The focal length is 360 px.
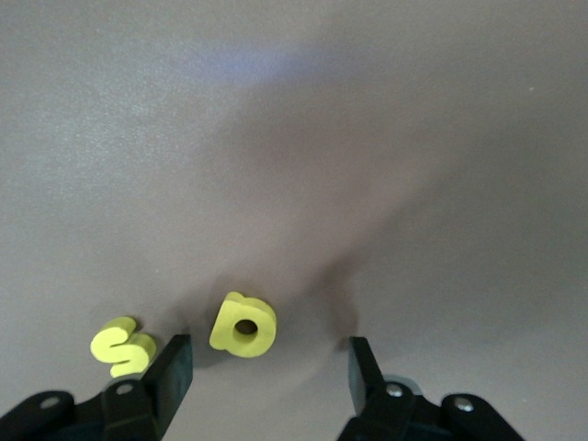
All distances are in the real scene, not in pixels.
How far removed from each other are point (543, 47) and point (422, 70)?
42mm

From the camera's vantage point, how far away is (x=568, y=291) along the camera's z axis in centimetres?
14.9

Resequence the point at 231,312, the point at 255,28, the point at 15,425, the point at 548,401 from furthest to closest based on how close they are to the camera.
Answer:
the point at 548,401
the point at 231,312
the point at 255,28
the point at 15,425

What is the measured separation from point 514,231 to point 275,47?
0.381ft

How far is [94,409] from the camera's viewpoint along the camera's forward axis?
4.28 inches

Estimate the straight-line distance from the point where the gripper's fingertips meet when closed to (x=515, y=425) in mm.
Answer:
122

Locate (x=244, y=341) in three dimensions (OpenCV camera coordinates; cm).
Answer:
(-2.1, 4.9, 14.7)

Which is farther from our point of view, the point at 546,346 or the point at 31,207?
the point at 546,346

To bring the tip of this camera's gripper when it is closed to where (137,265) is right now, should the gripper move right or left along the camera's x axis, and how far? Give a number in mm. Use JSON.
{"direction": "left", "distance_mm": 54}

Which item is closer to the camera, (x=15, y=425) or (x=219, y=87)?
(x=15, y=425)

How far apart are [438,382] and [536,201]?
8.9cm

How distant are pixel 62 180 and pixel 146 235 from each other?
3.7cm

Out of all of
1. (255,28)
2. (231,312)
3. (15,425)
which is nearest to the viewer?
(15,425)

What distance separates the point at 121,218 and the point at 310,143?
3.09 inches

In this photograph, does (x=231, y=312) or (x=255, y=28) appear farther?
(x=231, y=312)

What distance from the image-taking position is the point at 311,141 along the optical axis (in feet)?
0.43

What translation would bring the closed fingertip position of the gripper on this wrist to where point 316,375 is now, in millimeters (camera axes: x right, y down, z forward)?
(20, 9, -4)

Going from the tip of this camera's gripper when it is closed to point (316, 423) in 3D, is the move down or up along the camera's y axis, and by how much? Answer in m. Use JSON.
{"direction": "down", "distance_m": 0.035}

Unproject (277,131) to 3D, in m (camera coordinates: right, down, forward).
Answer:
(-0.007, -0.033, 0.129)

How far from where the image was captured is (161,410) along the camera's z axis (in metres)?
0.12

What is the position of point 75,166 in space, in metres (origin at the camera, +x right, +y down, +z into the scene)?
(-0.082, -0.021, 0.132)

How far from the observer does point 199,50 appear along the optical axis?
0.12 m

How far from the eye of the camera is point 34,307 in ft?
0.49

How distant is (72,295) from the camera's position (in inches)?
5.78

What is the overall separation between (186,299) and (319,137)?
0.09m

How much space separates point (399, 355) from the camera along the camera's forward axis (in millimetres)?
157

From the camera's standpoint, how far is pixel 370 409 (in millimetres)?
102
